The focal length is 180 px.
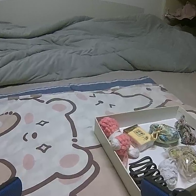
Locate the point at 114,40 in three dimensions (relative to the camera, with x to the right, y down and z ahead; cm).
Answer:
(9.4, -33.0, 100.1)

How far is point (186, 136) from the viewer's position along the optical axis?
1.533 feet

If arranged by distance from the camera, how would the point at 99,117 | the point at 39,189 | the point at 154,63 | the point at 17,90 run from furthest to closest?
the point at 154,63, the point at 17,90, the point at 99,117, the point at 39,189

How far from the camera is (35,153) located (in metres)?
0.39

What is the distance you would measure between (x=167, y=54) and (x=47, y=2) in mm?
871

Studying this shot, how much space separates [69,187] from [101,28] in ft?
3.39

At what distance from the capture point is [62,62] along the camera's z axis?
82.0 cm

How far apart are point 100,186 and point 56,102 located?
1.124 feet

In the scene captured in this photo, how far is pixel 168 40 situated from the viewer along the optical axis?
1.19m

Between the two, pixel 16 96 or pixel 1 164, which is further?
pixel 16 96

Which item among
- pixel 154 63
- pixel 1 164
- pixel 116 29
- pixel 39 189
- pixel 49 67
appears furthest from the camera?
pixel 116 29

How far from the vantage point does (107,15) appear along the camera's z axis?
1310 mm

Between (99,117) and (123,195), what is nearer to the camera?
(123,195)

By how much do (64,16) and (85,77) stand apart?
0.62m

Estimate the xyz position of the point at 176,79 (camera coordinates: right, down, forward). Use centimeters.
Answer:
(45.7, -12.7, 98.3)

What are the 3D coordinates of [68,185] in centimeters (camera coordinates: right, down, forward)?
(-5.8, 17.2, 32.3)

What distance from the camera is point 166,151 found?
44.2 cm

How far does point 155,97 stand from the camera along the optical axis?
2.306 ft

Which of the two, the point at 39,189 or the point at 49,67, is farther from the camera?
the point at 49,67

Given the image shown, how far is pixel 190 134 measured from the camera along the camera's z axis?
46.2cm

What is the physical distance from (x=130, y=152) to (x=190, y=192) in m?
0.18

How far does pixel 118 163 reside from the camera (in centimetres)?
34.8

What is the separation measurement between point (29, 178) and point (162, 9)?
1.73m
